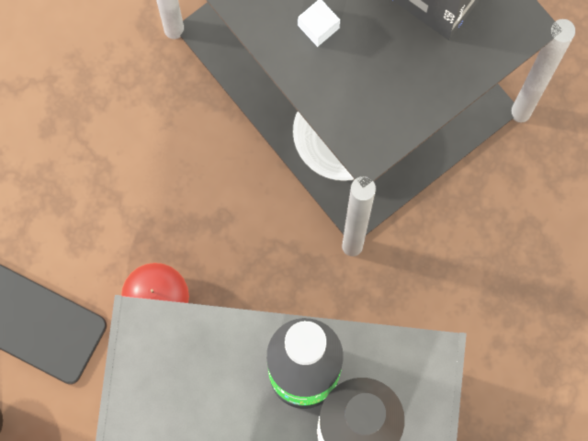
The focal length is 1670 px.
the block at [319, 22] to the bottle at [304, 362] dist: 37 centimetres
the surface at [130, 277] to the surface at [356, 269] dist: 24 centimetres
the surface at [90, 426] to the surface at [10, 322] dist: 14 centimetres
